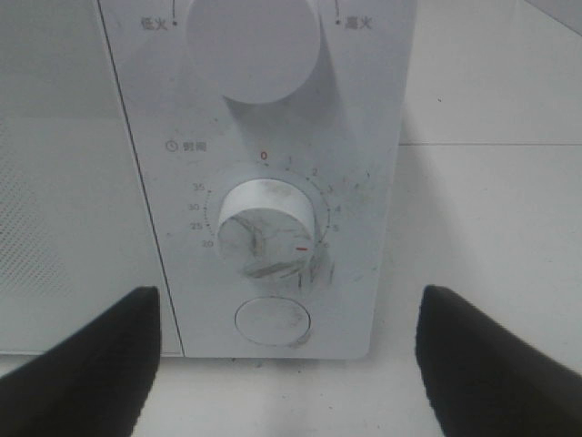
Compute the distance along the gripper's forward axis from the finger tips to the round button seen at <269, 320>. [centimeters] Roughly is fine. Still 8 centimetres.
What is the lateral distance, with direction, from the gripper tips to the knob seen at <253, 47> (centimeters)? Roughly is fine. 1 centimetre left, roughly.
How far should I advance the hand so its fingertips are level with the knob seen at <253, 47> (centimeters)? Roughly is fine. Close to 3 centimetres.
need to line up on the round button seen at <269, 320>, how much each way
[centimeters] Roughly is fine. Adjust 1 centimetre left and 6 centimetres down.
Gripper vs the knob seen at <253, 47> in the camera picture: move up or move down to point straight at it? Move up in the image.
